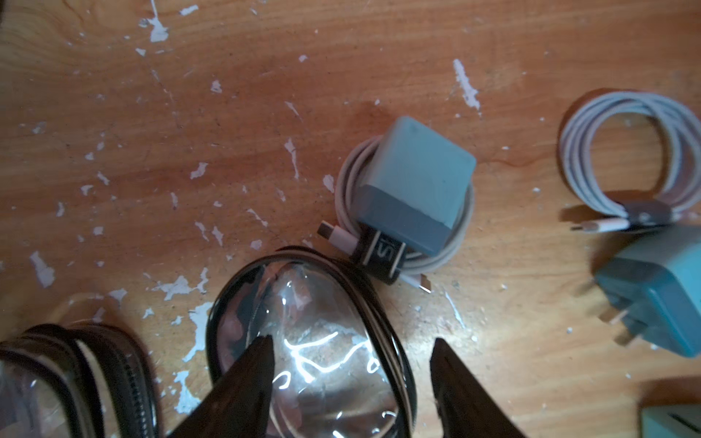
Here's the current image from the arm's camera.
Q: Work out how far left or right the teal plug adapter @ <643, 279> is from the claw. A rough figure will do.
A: 13 centimeters to the right, more or less.
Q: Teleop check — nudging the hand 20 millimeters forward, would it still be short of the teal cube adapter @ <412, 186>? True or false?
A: true
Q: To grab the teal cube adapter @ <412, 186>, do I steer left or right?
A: Going by the photo, right.
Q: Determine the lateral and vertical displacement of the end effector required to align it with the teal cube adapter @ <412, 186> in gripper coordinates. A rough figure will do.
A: It's 2 centimeters to the right and 5 centimeters up in the gripper's frame.
